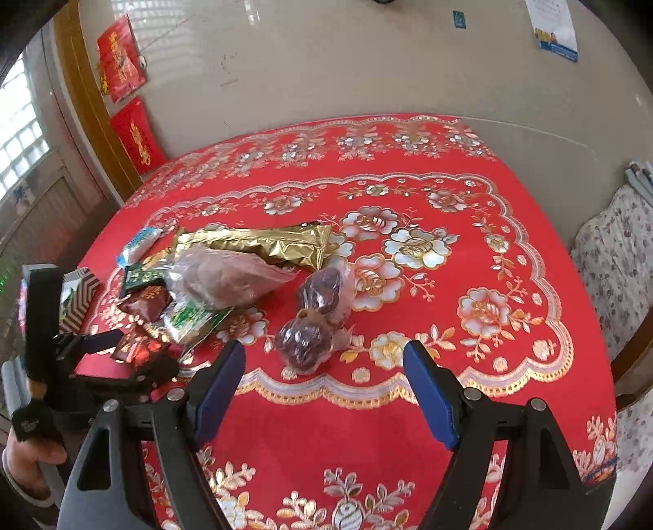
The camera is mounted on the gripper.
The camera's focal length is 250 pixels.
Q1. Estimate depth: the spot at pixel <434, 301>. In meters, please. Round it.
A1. It's 0.18 meters away.

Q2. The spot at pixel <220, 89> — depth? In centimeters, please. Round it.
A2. Approximately 46 centimeters.

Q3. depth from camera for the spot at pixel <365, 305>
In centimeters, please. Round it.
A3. Depth: 19 centimeters.

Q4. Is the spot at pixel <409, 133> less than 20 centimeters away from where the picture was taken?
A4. no

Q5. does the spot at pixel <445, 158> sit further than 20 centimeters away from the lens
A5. yes

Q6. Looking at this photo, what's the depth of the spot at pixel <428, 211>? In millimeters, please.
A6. 249 millimeters, roughly.

